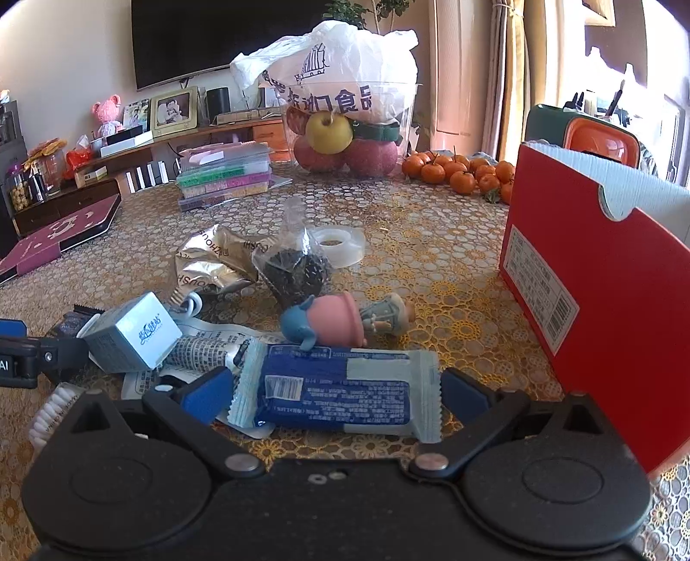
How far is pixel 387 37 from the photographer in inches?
15.69

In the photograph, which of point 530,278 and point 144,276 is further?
point 144,276

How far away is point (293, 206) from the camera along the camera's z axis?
14.45 inches

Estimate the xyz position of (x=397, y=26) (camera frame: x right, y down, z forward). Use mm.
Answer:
(300, -1370, 1196)

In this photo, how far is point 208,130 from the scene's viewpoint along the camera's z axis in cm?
134.9

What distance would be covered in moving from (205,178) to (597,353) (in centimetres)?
44.3

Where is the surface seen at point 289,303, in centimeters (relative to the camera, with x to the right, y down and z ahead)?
(-3.2, 0.5, 20.4)

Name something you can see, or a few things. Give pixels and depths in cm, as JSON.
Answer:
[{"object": "fruit bowl", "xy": [345, 142], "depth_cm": 40.8}, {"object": "red box", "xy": [604, 302], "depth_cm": 11.4}, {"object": "blue-and-white wrapped packet", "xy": [345, 393], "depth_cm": 14.0}, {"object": "tape roll", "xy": [340, 245], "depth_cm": 26.3}]

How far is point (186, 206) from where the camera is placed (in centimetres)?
39.0

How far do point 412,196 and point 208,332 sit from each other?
0.997 feet

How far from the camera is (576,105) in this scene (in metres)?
0.377

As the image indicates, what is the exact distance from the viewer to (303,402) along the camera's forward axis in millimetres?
138

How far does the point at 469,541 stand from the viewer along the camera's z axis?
0.116ft

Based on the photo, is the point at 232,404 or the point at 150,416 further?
the point at 232,404

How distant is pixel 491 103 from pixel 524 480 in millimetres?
1548

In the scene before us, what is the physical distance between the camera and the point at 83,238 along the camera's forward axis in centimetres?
34.3

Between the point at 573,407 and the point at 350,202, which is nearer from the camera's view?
the point at 573,407

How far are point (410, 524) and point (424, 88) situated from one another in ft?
5.927
